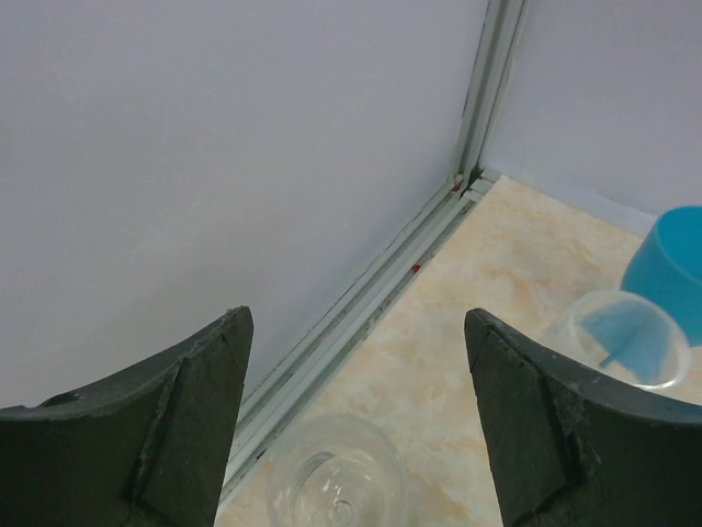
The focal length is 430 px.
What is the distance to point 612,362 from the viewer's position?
0.244 m

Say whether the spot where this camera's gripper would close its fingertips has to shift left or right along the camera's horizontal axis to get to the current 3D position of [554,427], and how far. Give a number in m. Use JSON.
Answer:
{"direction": "right", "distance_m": 0.037}

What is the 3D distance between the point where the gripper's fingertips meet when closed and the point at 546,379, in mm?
74

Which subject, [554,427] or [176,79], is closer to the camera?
[554,427]

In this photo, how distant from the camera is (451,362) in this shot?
40.0 centimetres

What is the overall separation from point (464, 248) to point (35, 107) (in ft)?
1.345

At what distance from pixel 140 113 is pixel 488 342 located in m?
0.176

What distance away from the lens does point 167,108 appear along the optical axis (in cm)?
20.1

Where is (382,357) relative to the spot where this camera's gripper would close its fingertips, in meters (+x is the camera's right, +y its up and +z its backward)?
(0.023, -0.068, -0.254)

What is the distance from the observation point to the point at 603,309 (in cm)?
23.9

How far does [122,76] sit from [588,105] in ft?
1.561

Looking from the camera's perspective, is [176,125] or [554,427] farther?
[176,125]

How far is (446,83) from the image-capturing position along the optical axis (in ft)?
1.475

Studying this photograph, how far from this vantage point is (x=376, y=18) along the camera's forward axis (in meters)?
0.297

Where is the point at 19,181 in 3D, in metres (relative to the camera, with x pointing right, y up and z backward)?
(-0.131, 0.032, -0.165)

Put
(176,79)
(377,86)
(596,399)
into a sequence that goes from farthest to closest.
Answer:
1. (377,86)
2. (176,79)
3. (596,399)

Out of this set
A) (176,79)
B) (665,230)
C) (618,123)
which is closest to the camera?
(176,79)

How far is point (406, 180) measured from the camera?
487 mm

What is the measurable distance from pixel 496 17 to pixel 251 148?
33.4 centimetres

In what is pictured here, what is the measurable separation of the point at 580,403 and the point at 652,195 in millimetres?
532

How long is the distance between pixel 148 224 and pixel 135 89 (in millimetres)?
69

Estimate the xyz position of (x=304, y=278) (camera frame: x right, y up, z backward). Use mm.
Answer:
(-48, -13, -398)

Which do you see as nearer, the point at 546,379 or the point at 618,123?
the point at 546,379

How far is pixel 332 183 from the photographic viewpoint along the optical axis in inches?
14.11

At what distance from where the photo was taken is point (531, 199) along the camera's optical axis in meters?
0.535

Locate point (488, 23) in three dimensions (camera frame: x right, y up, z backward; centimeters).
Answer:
(13.9, 25.3, -44.6)

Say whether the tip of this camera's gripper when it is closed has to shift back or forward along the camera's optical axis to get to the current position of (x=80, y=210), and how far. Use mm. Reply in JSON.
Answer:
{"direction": "forward", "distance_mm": 41}
